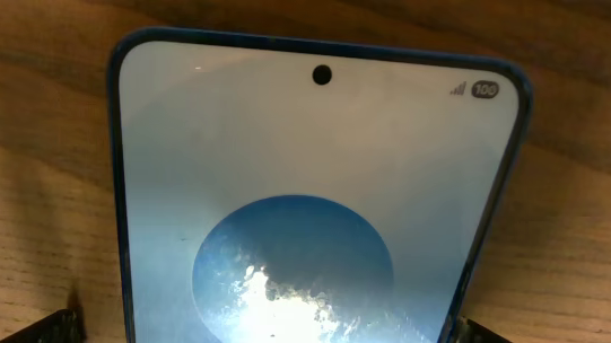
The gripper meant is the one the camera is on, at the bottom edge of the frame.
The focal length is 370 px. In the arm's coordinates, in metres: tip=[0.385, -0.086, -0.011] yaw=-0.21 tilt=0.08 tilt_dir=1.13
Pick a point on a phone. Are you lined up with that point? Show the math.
Phone: pixel (314, 157)
Spot straight below the gripper: (256, 333)
Error right in the image: about 0.011 m
Error up in the image: about 0.047 m
Image right, in the arm's axes = (cos(yaw), sin(yaw)) = (cos(-0.21), sin(-0.21)) = (0.978, -0.208)
Image up, in the arm's axes = (-sin(yaw), cos(yaw)) = (0.208, 0.978)
Move = error right * image right + error up * image up = 0.011 * (0.978, -0.208) + 0.047 * (0.208, 0.978) = (0.021, 0.044) m
Target = tip + move = (0.385, -0.086) + (0.021, 0.044) = (0.406, -0.042) m
Length of the move = sqrt(0.021^2 + 0.044^2) = 0.049 m
Lined up (within 0.02 m)? 0.049 >= 0.02, so no
